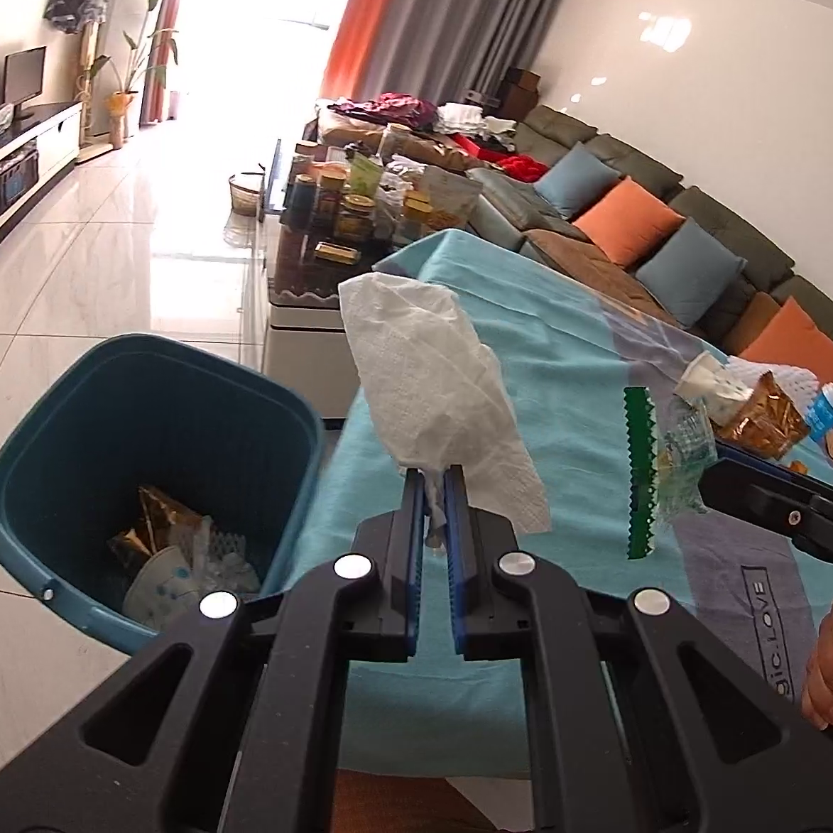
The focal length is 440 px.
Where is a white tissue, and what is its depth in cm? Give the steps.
Location: (432, 382)
Opposite edges: (376, 431), (503, 385)
Apparent size = sqrt((503 - 376)^2 + (431 - 385)^2) = 135 px
Actual size: about 4.7 cm
Distance from the camera = focal length * actual size / apparent size = 440 * 4.7 / 135 = 15.3 cm
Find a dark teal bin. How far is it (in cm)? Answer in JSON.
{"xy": [167, 414], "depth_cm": 29.8}
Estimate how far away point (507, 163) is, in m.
2.50
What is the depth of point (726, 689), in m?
0.04
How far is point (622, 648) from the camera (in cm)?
6.3
